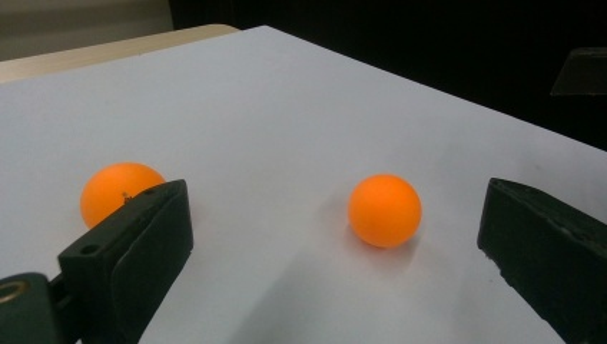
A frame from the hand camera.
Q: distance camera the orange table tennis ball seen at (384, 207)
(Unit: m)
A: 0.157m
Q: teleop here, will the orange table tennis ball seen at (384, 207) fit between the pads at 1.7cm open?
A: no
